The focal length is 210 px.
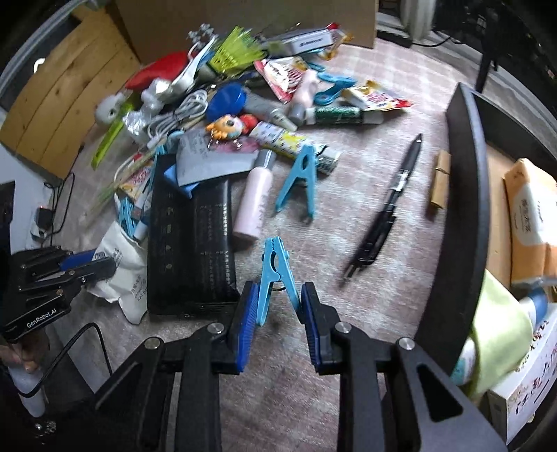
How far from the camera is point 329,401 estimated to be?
0.389 feet

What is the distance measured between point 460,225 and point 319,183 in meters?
0.115

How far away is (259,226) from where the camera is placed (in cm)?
15.0

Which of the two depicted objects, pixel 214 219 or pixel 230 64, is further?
pixel 230 64

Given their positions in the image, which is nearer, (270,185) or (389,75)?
(270,185)

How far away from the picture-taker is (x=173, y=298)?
141 millimetres

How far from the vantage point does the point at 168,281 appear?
0.143m

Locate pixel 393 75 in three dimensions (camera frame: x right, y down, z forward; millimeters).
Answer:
(138, -189, 182)

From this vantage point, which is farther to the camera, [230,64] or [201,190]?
[230,64]

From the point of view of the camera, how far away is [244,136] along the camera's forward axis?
17.7 cm

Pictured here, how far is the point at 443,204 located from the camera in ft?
0.418

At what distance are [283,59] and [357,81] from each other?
8.7 cm

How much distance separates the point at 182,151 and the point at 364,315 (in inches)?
7.34

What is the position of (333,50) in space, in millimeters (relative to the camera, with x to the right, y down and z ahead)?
(69, -233, 197)

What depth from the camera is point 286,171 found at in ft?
0.564

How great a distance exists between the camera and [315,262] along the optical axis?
0.489 ft

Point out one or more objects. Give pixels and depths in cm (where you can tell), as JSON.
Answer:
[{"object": "tissue pack", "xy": [533, 219]}, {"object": "pink bottle", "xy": [256, 198], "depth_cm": 15.1}, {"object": "green cloth", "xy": [501, 330]}, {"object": "black pen", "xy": [390, 205], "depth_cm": 14.0}, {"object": "dark container", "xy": [467, 195]}, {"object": "blue clothes peg", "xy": [277, 271]}]

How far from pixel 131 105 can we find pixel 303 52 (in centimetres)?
28.5
